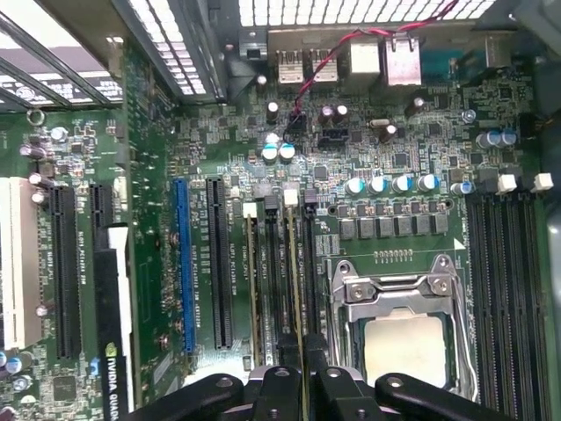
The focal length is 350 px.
the green motherboard located at (x=395, y=157) range from camera ... 0.195 m
the spot at (x=386, y=379) or the spot at (x=465, y=393) in front ... the spot at (x=386, y=379)
depth order the silver square CPU socket located at (x=399, y=322) vs the spot at (x=104, y=57) - farther ... the silver square CPU socket located at (x=399, y=322)
